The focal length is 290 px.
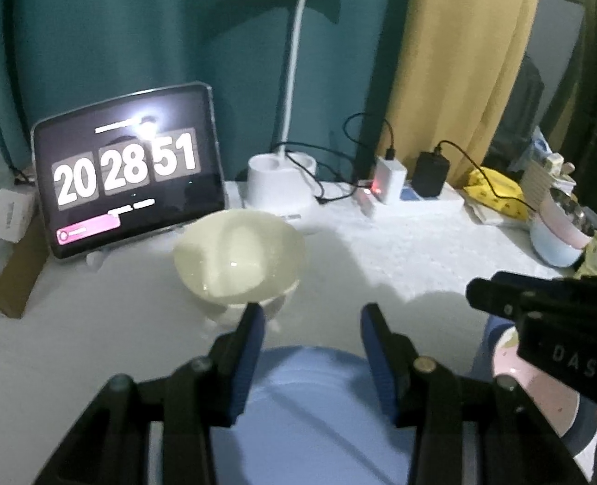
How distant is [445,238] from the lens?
0.385 m

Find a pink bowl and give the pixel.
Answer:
(538, 386)

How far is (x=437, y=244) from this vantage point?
374mm

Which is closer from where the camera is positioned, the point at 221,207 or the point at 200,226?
the point at 200,226

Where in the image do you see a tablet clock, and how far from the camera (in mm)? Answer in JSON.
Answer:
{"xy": [127, 171], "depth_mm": 289}

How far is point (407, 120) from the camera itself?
376mm

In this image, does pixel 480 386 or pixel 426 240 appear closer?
pixel 480 386

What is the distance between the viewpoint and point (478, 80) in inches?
12.41

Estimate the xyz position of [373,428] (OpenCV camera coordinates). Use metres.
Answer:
(0.056, 0.143, 0.178)

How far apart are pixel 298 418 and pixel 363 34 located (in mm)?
450

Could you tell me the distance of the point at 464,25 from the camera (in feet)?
0.815

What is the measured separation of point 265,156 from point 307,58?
0.144 metres

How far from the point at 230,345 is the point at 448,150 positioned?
0.476 meters

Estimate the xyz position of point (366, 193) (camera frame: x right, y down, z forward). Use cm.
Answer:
(10.2, -7.4, 41.4)

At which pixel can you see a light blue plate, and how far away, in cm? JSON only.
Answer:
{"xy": [312, 428], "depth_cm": 17.9}

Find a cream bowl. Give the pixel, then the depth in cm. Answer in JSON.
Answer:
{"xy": [240, 261], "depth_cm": 31.2}

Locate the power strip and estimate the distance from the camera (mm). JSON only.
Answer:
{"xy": [414, 206], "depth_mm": 410}

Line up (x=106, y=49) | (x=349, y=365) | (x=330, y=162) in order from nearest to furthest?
(x=349, y=365)
(x=106, y=49)
(x=330, y=162)

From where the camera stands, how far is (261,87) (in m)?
0.325

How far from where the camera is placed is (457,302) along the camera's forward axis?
0.976 ft

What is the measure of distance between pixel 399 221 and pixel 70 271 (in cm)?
46.1

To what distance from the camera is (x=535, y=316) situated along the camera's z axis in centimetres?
8.0
